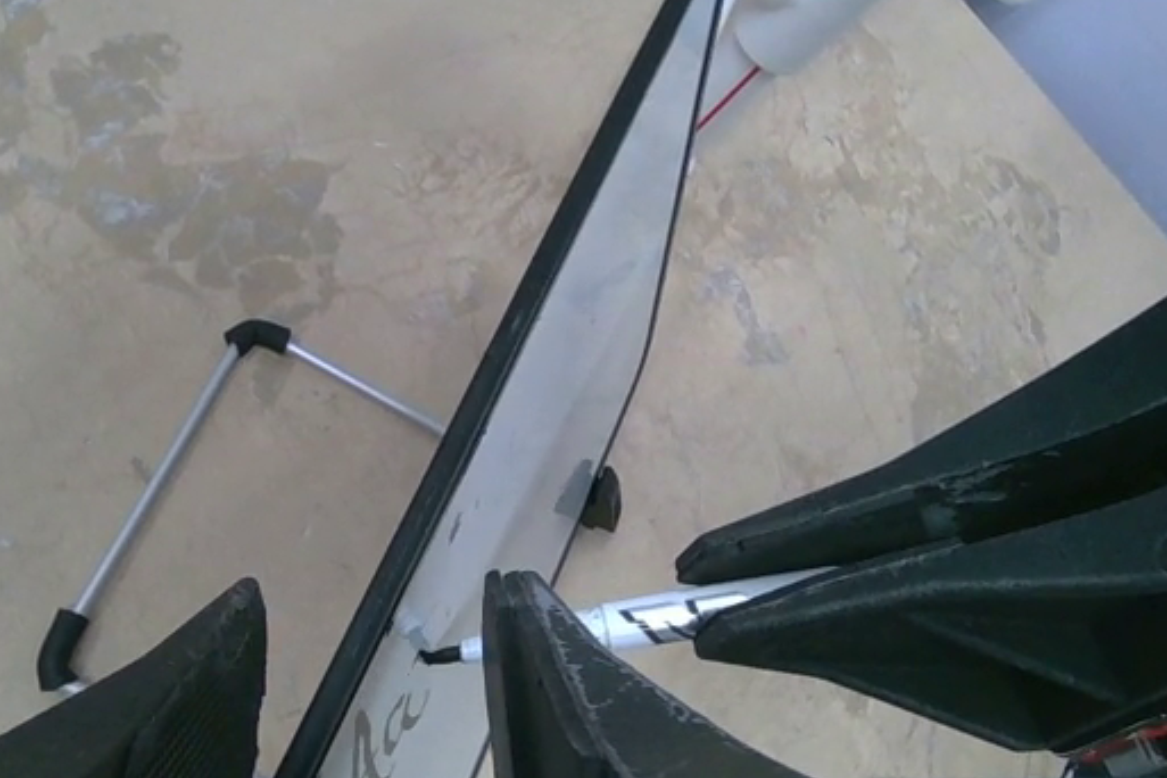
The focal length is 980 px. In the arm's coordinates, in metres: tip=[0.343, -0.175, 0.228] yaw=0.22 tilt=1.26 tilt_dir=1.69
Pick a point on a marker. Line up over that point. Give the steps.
Marker: pixel (651, 619)
Going straight down, the gripper lands at: (390, 589)
Gap right in the picture ≈ 0.060 m
Gap up in the picture ≈ 0.004 m
Picture right, in the arm's axes = (cos(yaw), sin(yaw)) = (cos(0.22), sin(0.22)) = (0.976, 0.218)
Picture up, in the arm's axes = (-sin(yaw), cos(yaw)) = (-0.218, 0.976)
Move = gap right * picture right + gap up * picture up = 0.060 * (0.976, 0.218) + 0.004 * (-0.218, 0.976) = (0.058, 0.017) m
New position = tip + move = (0.343, -0.175) + (0.058, 0.017) = (0.401, -0.158) m
Length of the move = sqrt(0.058^2 + 0.017^2) = 0.060 m
Lined up to begin with (within 0.02 m)? 0.060 >= 0.02, so no
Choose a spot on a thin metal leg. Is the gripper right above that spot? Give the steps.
Thin metal leg: pixel (296, 351)
Going straight down, the gripper lands at: (390, 589)
Gap right in the picture ≈ 0.018 m (measured parallel to the ground, though from here the point appears left of the landing spot)
Gap up in the picture ≈ 0.145 m
Picture right, in the arm's axes = (cos(yaw), sin(yaw)) = (cos(0.22), sin(0.22)) = (0.976, 0.218)
Picture up, in the arm's axes = (-sin(yaw), cos(yaw)) = (-0.218, 0.976)
Move = gap right * picture right + gap up * picture up = 0.018 * (0.976, 0.218) + 0.145 * (-0.218, 0.976) = (-0.014, 0.145) m
New position = tip + move = (0.343, -0.175) + (-0.014, 0.145) = (0.329, -0.030) m
Length of the move = sqrt((-0.014)^2 + 0.145^2) = 0.146 m
Lined up (within 0.02 m)? 0.146 >= 0.02, so no
